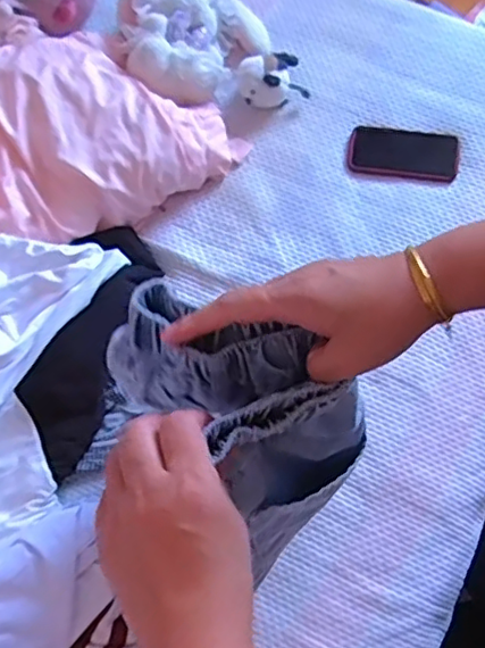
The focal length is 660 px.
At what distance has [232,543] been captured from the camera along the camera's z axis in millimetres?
352

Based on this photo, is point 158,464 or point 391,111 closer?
point 158,464

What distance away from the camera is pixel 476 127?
3.475 feet

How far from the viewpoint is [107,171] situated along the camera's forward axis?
0.99 m

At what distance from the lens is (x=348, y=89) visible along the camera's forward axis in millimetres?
1121

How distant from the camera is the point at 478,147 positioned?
105.2 centimetres

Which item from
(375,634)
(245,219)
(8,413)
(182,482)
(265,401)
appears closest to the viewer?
(182,482)

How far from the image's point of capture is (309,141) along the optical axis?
109.3 cm

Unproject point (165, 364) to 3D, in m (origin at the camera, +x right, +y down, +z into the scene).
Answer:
(-0.047, 0.026, 0.440)

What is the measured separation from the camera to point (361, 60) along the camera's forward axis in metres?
1.14

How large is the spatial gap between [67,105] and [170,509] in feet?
2.66

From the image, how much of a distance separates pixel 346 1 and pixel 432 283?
0.99m

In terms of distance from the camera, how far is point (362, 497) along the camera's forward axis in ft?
2.91

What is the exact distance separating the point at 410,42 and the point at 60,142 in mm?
609

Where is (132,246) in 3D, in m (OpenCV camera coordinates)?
(-0.158, -0.115, 1.034)

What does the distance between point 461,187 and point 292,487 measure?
71.1 centimetres

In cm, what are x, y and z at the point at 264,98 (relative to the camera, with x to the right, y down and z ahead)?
(4.0, -36.2, 108.6)

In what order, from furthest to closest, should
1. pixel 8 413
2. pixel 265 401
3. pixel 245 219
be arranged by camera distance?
1. pixel 245 219
2. pixel 8 413
3. pixel 265 401

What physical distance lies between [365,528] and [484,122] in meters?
0.68

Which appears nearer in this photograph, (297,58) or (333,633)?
(333,633)

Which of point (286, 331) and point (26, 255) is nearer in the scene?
point (286, 331)

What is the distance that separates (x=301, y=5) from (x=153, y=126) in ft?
1.34

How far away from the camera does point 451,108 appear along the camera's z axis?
1077mm
